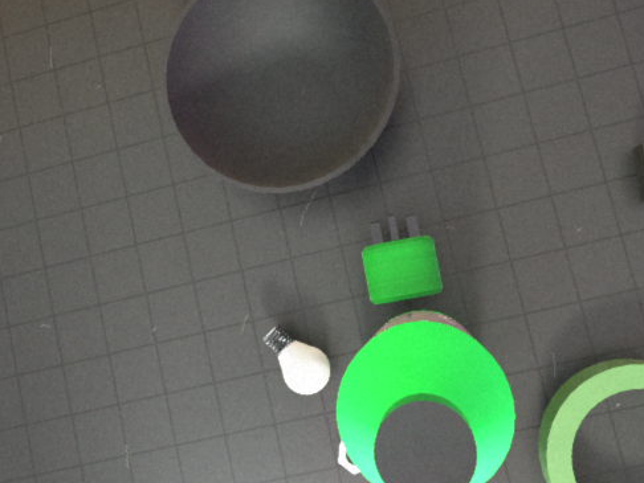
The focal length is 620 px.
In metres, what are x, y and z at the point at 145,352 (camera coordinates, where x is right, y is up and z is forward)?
(-0.112, -0.070, 0.395)

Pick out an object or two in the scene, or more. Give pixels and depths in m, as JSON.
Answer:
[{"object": "bottle", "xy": [426, 424], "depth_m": 0.179}, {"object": "charger", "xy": [400, 263], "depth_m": 0.337}, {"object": "bulb", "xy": [300, 361], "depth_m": 0.353}]

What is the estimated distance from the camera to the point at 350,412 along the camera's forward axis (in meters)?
0.228

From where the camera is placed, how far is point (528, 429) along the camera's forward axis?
0.355m

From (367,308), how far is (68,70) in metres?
0.254

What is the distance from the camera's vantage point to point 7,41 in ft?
1.398

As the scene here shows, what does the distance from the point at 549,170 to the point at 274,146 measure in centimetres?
16.6

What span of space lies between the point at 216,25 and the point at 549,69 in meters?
0.201

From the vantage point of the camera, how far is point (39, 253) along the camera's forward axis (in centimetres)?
41.1

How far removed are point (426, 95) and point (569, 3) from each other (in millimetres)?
101

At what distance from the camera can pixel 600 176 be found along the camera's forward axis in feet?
1.176

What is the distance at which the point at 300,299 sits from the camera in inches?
15.03

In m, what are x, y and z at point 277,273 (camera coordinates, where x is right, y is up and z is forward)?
(-0.027, -0.020, 0.385)

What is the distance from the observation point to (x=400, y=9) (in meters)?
0.384

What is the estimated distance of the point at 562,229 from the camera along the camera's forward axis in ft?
1.181
